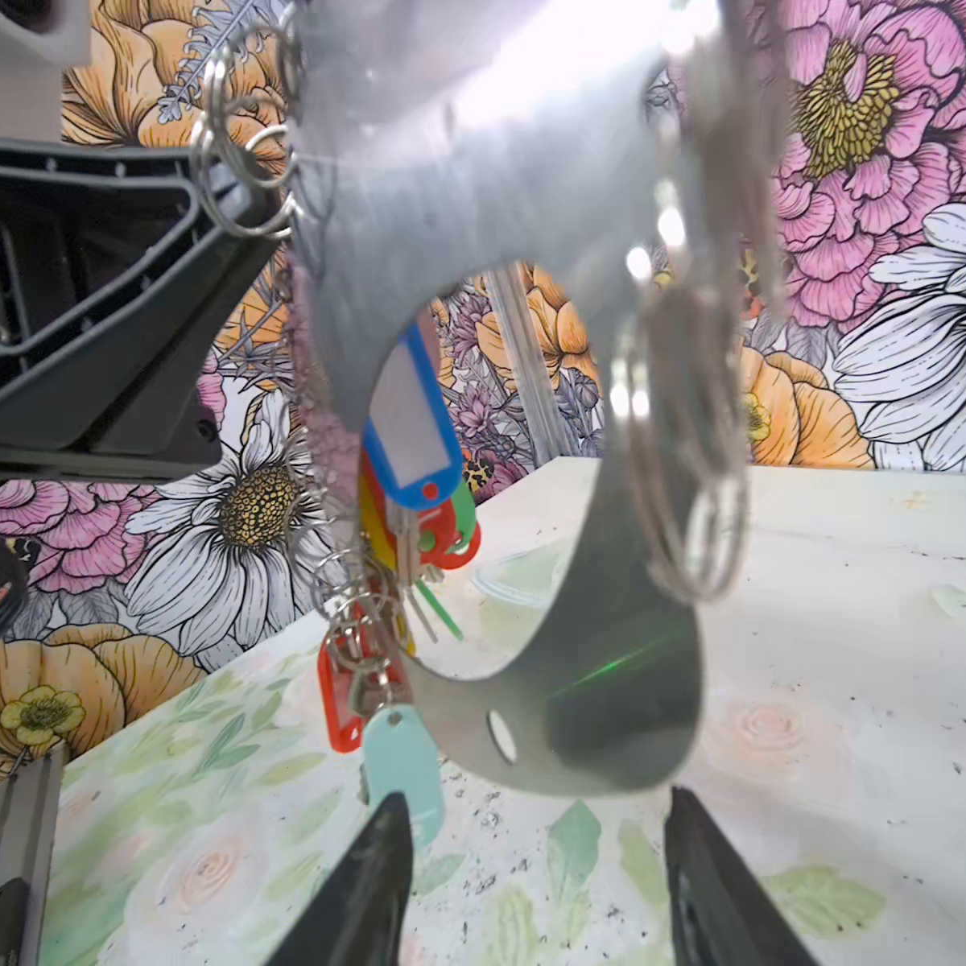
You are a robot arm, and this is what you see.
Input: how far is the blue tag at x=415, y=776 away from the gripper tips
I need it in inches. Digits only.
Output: 1.1
